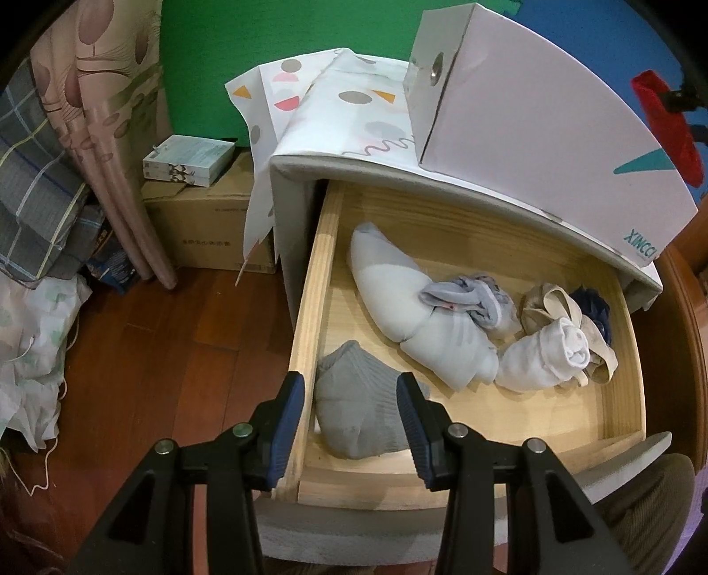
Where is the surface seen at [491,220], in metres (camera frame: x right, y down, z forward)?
(0.183, -0.108, 0.307)

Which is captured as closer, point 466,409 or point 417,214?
point 466,409

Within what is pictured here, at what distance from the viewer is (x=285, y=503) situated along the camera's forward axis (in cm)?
11.8

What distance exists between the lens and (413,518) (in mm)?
114

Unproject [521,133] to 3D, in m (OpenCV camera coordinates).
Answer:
(0.107, -0.106, 0.119)

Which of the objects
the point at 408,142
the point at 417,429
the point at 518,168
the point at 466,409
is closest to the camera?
the point at 417,429

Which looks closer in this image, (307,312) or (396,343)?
(307,312)

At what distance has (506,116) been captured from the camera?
0.11 meters

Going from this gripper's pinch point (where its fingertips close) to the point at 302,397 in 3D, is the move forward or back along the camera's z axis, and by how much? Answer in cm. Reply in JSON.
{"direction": "back", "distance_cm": 2.3}

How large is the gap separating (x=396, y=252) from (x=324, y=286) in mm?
86

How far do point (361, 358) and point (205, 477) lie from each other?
0.15 m

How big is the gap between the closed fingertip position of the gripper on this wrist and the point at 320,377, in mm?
76

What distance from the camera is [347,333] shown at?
10.09 inches

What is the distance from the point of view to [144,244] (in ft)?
1.39

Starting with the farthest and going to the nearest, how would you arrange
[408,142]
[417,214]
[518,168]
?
1. [417,214]
2. [408,142]
3. [518,168]

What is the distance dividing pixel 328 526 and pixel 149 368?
24.31 inches

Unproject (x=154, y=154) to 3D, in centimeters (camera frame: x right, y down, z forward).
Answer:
(-43.4, -33.3, 41.5)

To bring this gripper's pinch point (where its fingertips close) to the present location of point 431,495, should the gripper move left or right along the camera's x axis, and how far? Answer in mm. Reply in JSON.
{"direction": "right", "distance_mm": 50}

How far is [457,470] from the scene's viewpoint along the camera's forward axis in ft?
0.20

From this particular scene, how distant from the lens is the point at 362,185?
0.29 m

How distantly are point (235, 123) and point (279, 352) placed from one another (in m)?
0.53

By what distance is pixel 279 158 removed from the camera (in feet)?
0.51

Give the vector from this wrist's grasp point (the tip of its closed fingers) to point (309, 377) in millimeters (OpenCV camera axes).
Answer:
(-24, 10, 29)

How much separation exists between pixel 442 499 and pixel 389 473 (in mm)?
77

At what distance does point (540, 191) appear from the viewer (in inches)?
5.99

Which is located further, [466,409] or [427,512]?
[466,409]

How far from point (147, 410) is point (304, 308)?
22.24 inches
